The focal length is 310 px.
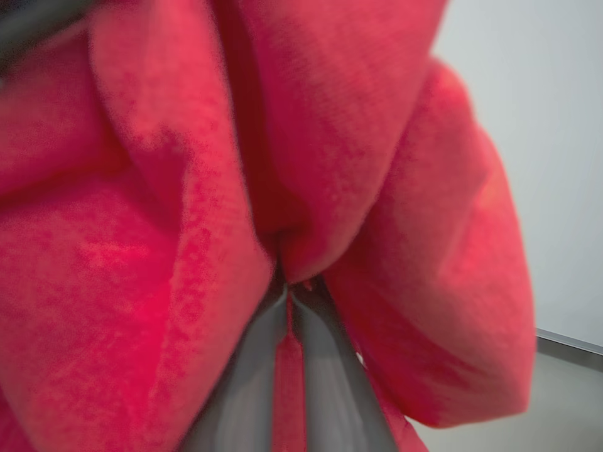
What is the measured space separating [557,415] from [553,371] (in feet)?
0.316

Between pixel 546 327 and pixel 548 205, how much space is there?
0.246 meters

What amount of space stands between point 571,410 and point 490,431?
6.27 inches

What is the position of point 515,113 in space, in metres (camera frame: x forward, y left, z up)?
(0.452, -0.304, 0.160)

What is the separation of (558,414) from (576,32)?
589 millimetres

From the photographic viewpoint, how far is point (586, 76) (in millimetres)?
398

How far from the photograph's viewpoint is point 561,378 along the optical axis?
58.9cm

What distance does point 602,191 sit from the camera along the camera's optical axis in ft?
1.479

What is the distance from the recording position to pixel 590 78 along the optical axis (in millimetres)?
398

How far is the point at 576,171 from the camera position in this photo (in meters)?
0.453

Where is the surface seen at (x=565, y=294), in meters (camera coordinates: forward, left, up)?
(0.541, -0.448, -0.117)

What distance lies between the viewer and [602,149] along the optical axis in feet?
1.403

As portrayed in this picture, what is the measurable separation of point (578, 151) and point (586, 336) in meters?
0.342

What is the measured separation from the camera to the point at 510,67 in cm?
42.7

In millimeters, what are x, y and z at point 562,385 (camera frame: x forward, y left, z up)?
(577, -478, -292)

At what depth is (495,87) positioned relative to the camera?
446 mm

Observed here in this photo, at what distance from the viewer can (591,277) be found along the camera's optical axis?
509 millimetres
